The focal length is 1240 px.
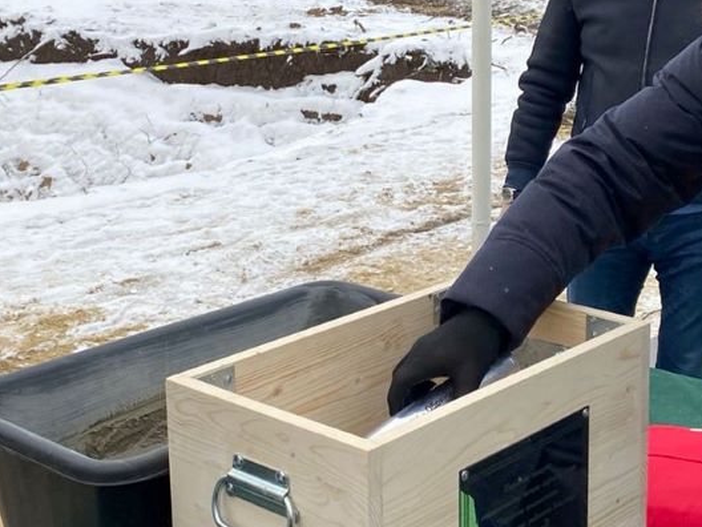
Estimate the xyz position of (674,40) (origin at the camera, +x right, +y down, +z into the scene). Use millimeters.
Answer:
(768, -528, 2885)

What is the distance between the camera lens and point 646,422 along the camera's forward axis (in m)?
1.66

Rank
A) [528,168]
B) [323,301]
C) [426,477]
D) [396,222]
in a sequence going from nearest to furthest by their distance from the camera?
[426,477] → [323,301] → [528,168] → [396,222]

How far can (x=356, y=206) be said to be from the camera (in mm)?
6991

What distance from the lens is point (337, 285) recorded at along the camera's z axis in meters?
2.29

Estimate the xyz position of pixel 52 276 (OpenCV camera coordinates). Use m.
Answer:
(-1.39, 0.06, 5.90)

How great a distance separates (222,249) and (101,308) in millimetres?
917

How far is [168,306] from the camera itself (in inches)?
215

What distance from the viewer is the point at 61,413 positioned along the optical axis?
1.93m

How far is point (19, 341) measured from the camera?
16.7ft

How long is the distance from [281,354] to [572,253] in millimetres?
419

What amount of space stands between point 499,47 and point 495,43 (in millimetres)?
186

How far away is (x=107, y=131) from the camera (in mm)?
10883

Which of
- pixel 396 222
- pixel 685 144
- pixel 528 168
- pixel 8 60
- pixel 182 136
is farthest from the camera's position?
pixel 8 60

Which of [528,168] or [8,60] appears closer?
[528,168]

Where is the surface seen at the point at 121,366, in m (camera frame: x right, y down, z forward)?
(-0.37, 0.17, 2.03)

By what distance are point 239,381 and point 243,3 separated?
43.7ft

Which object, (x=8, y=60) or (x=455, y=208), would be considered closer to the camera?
(x=455, y=208)

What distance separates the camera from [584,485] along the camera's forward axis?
1.59m

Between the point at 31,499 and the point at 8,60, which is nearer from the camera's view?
the point at 31,499

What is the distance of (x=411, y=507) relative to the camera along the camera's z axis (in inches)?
51.8

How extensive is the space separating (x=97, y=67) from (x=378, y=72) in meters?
2.88

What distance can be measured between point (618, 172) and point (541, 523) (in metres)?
0.51
